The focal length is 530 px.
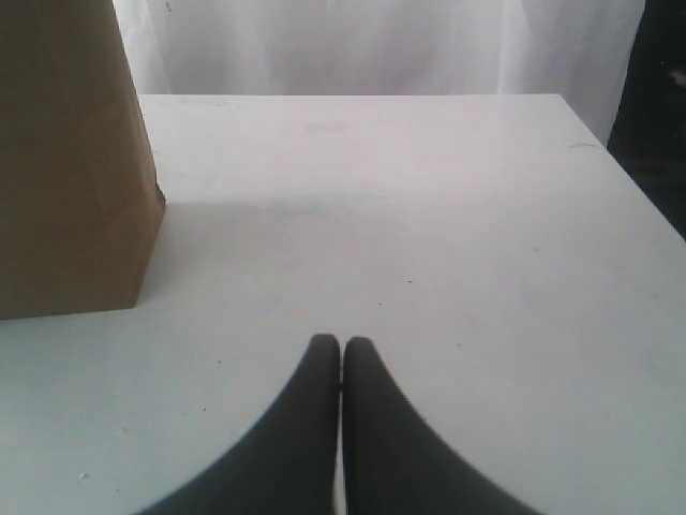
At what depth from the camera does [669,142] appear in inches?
83.10

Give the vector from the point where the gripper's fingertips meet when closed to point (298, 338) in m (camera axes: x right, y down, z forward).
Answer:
(-0.028, 0.034, 0.221)

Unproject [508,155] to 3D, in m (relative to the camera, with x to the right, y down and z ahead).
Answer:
(0.179, -0.088, 0.569)

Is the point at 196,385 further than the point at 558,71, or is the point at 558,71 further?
the point at 558,71

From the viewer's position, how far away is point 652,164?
2.145 m

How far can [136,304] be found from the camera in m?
0.372

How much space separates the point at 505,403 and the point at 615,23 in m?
0.659

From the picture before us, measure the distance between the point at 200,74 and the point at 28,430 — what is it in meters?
0.600

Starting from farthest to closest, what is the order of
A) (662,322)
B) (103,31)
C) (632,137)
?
(632,137) > (662,322) > (103,31)

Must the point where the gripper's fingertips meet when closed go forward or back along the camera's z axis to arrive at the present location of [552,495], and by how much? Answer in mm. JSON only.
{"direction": "forward", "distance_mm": 134}

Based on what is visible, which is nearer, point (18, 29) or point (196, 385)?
point (18, 29)

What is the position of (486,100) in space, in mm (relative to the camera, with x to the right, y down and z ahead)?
(193, -184, 712)

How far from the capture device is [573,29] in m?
0.741

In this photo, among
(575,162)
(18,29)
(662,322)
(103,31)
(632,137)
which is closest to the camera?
(18,29)

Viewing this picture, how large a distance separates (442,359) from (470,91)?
56.1 cm

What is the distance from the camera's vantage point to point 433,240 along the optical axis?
1.426 ft

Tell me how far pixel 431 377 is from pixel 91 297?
0.749 ft

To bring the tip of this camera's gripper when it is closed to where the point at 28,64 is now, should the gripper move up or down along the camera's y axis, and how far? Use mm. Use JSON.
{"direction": "up", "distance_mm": 119}

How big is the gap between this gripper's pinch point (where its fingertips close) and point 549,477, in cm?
19.4

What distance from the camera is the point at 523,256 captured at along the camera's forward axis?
41.3 cm

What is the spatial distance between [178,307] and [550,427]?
9.68 inches

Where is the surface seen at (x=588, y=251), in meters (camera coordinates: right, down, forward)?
(0.195, 0.011, 0.419)

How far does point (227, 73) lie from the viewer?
0.779 meters

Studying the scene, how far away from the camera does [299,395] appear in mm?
89

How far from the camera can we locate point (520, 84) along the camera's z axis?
783mm

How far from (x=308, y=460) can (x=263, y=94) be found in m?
0.783
